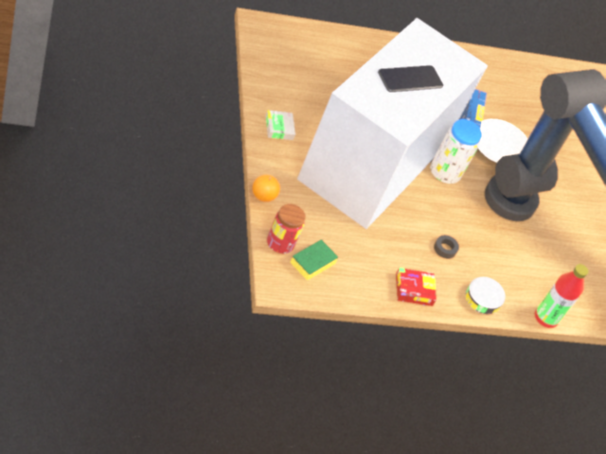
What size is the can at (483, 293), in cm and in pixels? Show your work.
Real span ≈ 8.0 cm
Opposite edges: (470, 285), (500, 305)
Apparent span = √((500 - 470)² + (305 - 285)²) = 36 px
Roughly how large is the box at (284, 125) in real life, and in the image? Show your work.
Real span ≈ 6.5 cm
Opposite edges: (267, 125), (294, 125)
Apparent span = 294 - 267 = 27 px
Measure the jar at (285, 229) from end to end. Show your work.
Real span ≈ 11.5 cm
Opposite edges: (276, 252), (296, 206)
Apparent span = √((296 - 276)² + (252 - 206)²) = 50 px
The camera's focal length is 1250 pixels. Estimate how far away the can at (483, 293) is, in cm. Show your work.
Depth = focal length × real span / apparent span = 1250 × 8.0 / 36 = 277.8 cm
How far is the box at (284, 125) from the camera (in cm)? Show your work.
Depth = focal length × real span / apparent span = 1250 × 6.5 / 27 = 300.9 cm
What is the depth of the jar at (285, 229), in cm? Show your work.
Depth = focal length × real span / apparent span = 1250 × 11.5 / 50 = 287.5 cm
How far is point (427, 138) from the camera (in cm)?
310.3
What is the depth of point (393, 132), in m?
2.666
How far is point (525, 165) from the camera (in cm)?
291.4
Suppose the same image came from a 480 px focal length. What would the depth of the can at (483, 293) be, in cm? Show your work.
Depth = focal length × real span / apparent span = 480 × 8.0 / 36 = 106.7 cm
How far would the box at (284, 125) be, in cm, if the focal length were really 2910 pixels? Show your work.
Depth = focal length × real span / apparent span = 2910 × 6.5 / 27 = 700.6 cm
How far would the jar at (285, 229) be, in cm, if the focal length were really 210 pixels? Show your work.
Depth = focal length × real span / apparent span = 210 × 11.5 / 50 = 48.3 cm
